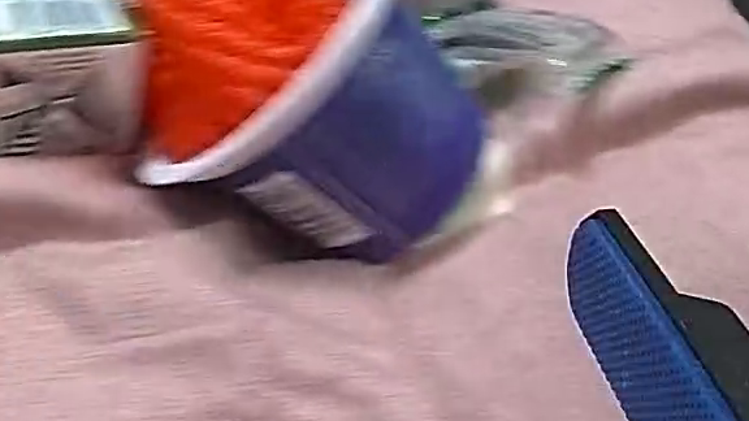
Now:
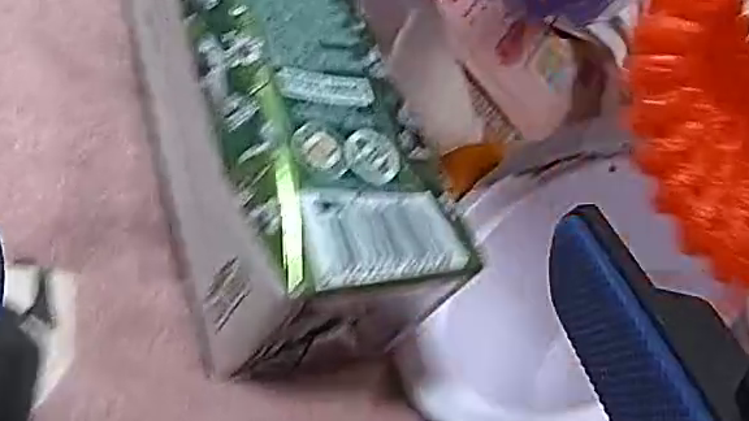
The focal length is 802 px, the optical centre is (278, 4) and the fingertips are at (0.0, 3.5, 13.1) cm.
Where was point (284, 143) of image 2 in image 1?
out of view
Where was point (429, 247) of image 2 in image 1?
[92, 21]
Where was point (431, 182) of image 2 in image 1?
out of view
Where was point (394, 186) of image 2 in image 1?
out of view
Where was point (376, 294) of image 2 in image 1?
[49, 56]
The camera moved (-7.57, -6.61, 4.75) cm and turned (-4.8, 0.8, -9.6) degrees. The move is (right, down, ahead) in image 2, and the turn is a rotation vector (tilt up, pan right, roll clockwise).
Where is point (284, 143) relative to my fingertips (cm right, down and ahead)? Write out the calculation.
In image 1: out of view, so can't triangulate
Depth ≈ 15.0 cm
Right of the camera = (x − centre x) × depth / focal length = (284 − 278) × 15.0 / 802 = 0.1 cm
Down from the camera = (y − centre y) × depth / focal length = (143 − 4) × 15.0 / 802 = 2.6 cm
Offset = (right, down, depth) − fingertips = (0.1, 2.6, 15.0) − (0.0, 3.5, 13.1) = (0.1, -0.9, 1.9) cm
Between the fingers? no
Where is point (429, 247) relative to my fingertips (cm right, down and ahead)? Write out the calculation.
In image 1: (92, 21)
Lens distortion: small
Corrected for the turn = (92, 21) rotated by (4.8, -0.8, 9.6) degrees = (85, -78)
Shift in x = 85 − 429 = -344 px
Pixels from centre = 85 − 278 = -193 px
Depth = (focal length × move right − pixels from centre × move ahead) / shift = (802 × (-7.57) − (-193) × 4.75) / (-344) = (-6071.14 − (-916.75)) / (-344) = -5154.39 / (-344) = 15.0 cm
Right of the camera ≈ 3.0 cm
Down from the camera ≈ 4.8 cm
Offset = (right, down, depth) − fingertips = (3.0, 4.8, 15.0) − (0.0, 3.5, 13.1) = (3.0, 1.3, 1.9) cm
Between the fingers? no
